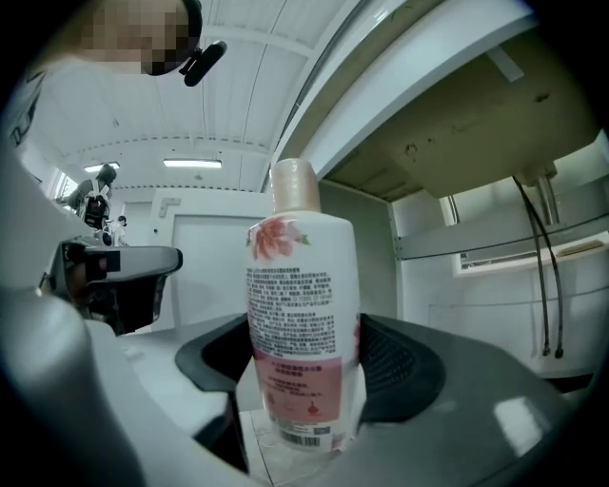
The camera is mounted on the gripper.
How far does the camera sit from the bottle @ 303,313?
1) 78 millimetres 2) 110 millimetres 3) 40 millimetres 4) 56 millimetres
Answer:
4
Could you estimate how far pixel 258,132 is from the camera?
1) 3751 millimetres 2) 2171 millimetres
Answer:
2
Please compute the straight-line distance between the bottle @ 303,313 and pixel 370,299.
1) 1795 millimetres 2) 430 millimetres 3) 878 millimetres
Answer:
2
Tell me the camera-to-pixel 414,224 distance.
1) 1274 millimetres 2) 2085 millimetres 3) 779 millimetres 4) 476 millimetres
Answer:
4
